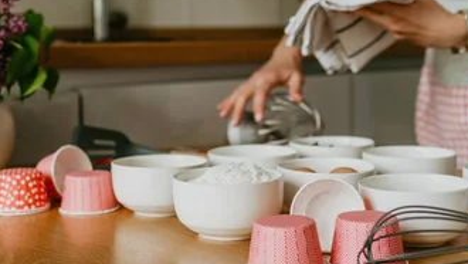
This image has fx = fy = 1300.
The longest measurement of the white bowl at (224, 205) is around 0.11 metres.
Of the white bowl at (224, 205) and the blue striped towel at (341, 23), the camera is closer to the white bowl.
